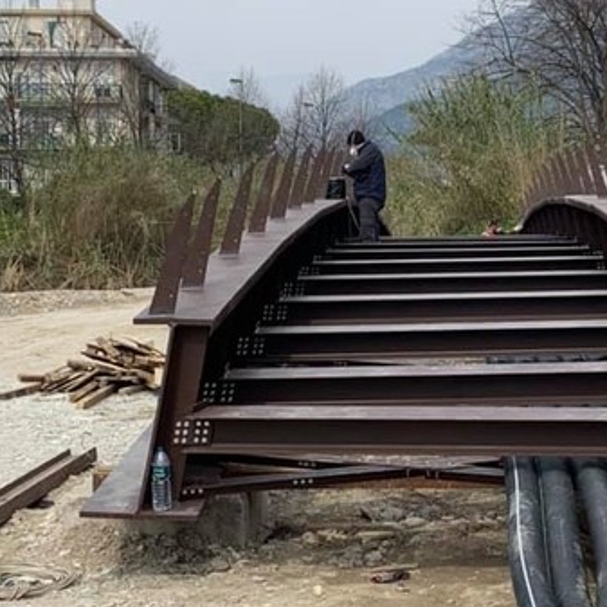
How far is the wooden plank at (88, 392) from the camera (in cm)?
946.9
